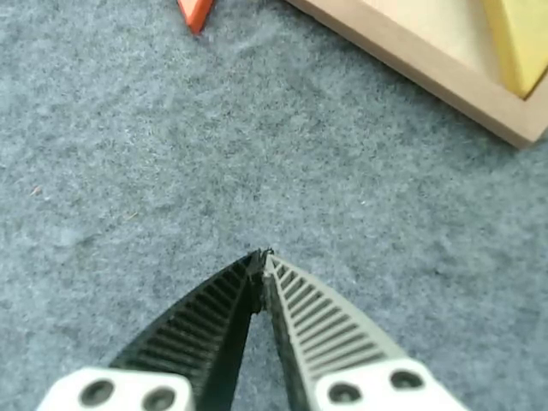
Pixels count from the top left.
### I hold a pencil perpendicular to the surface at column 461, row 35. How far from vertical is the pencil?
1°

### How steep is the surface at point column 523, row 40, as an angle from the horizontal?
1°

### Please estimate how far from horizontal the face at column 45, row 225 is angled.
0°

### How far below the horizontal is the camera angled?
80°

